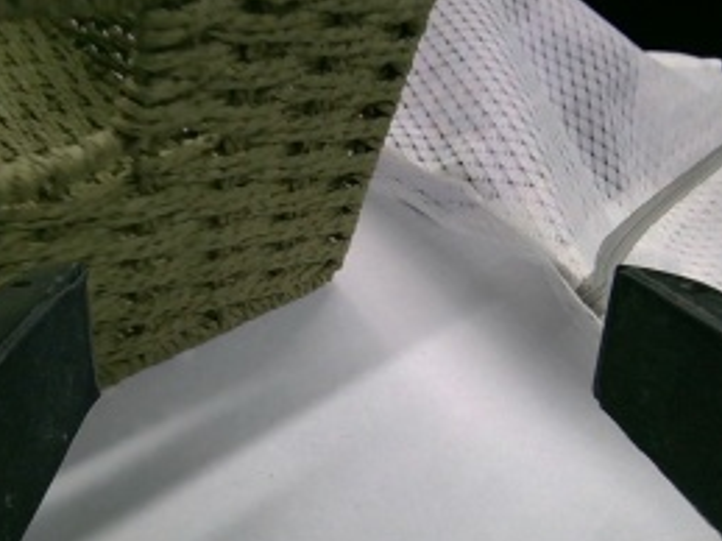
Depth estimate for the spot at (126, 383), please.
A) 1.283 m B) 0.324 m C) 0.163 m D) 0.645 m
C) 0.163 m

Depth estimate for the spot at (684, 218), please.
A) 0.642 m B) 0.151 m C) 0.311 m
C) 0.311 m

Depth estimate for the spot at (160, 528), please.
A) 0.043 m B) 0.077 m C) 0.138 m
C) 0.138 m

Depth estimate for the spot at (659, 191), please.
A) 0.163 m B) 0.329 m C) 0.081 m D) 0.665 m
B) 0.329 m

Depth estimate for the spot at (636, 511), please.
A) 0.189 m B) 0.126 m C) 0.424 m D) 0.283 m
A) 0.189 m

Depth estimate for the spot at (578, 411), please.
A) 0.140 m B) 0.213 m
B) 0.213 m

